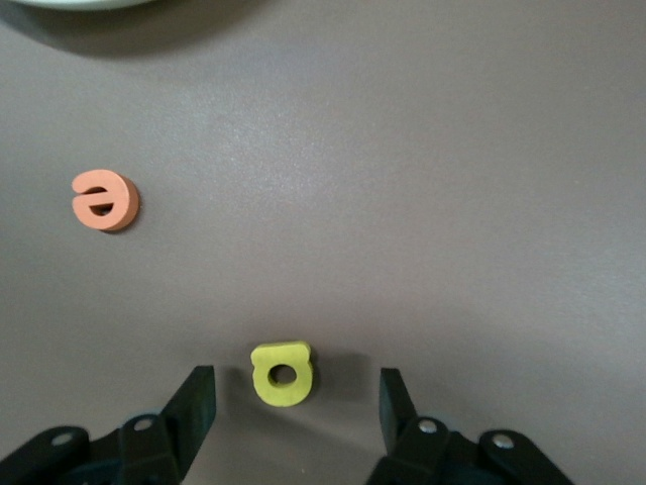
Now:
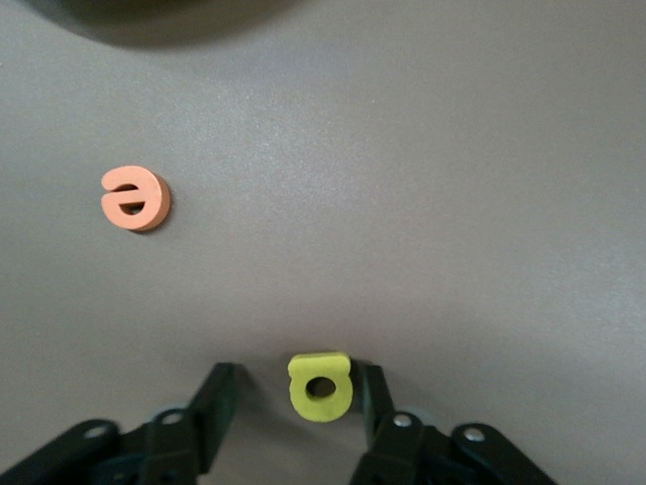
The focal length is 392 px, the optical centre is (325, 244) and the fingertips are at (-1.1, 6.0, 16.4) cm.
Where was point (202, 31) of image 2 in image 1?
[165, 40]
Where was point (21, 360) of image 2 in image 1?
[1, 356]
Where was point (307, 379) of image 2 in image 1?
[269, 367]
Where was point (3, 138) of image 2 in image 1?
out of view
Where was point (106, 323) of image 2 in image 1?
[80, 319]
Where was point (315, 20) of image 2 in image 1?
[272, 27]
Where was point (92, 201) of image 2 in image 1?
[64, 203]
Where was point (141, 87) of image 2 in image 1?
[109, 94]
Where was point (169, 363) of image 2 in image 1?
[142, 355]
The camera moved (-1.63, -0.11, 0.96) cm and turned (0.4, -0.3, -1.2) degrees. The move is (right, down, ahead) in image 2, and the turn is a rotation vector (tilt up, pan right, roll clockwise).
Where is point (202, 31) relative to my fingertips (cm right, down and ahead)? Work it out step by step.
Same point in image 1: (165, 40)
Lens distortion: small
Corrected for the turn = (165, 40) rotated by (-0.4, 0.3, 1.2) degrees = (172, 41)
Shift in x = 172 − 202 = -30 px
Pixels from centre = 172 − 325 = -153 px
Depth = (focal length × move right − pixels from centre × move ahead) ÷ shift = (392 × (-1.63) − (-153) × 0.96) ÷ (-30) = (-638.96 − (-146.88)) ÷ (-30) = -492.08 ÷ (-30) = 16.4 cm
Right of the camera = (x − centre x) × depth ÷ focal length = (202 − 325) × 16.4 ÷ 392 = -5.1 cm
Down from the camera = (y − centre y) × depth ÷ focal length = (31 − 244) × 16.4 ÷ 392 = -8.9 cm
Offset = (right, down, depth) − fingertips = (-5.1, -8.9, 16.4) − (-1.1, 6.0, 16.4) = (-4.0, -14.9, 0.0) cm
Between the fingers? no
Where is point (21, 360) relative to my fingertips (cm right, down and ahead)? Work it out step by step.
Same point in image 1: (1, 356)
Lens distortion: small
Corrected for the turn = (1, 356) rotated by (-0.4, 0.3, 1.2) degrees = (2, 352)
Shift in x = 2 − 21 = -19 px
Pixels from centre = 2 − 325 = -323 px
Depth = (focal length × move right − pixels from centre × move ahead) ÷ shift = (392 × (-1.63) − (-323) × 0.96) ÷ (-19) = (-638.96 − (-310.08)) ÷ (-19) = -328.88 ÷ (-19) = 17.3 cm
Right of the camera ≈ -13.6 cm
Down from the camera ≈ 5.2 cm
Offset = (right, down, depth) − fingertips = (-13.6, 5.2, 17.3) − (-1.1, 6.0, 16.4) = (-12.5, -0.8, 0.9) cm
Between the fingers? no
